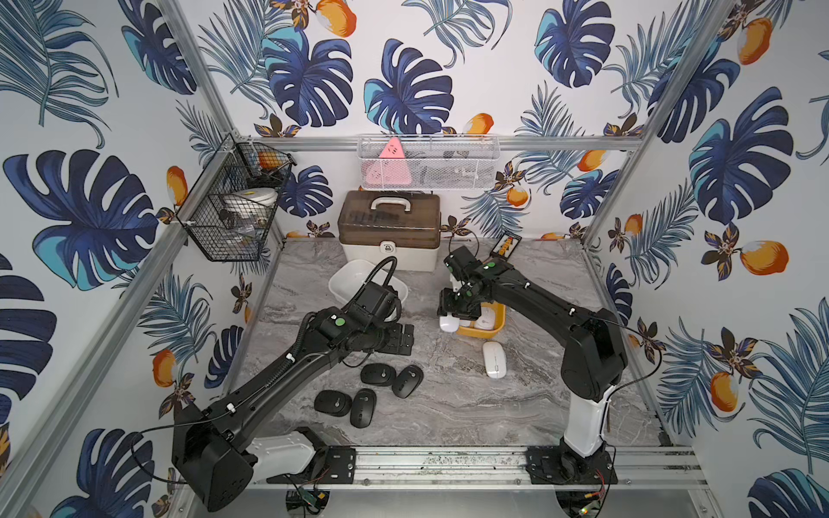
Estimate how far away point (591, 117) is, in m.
0.914
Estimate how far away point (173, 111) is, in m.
0.744
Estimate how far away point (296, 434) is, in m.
0.652
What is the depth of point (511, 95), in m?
0.858
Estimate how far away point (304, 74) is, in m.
0.818
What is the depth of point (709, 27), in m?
0.725
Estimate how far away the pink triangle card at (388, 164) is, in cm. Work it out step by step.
Actual span ≈ 11.9 cm
Edge pixels: (388, 142), (388, 186)
Span in the image = 186 - 142 = 44 px
Focal length ≈ 320 px
Distance from the camera = focal length · actual span / span in the image = 320 · 11.9 / 44 = 86.5 cm
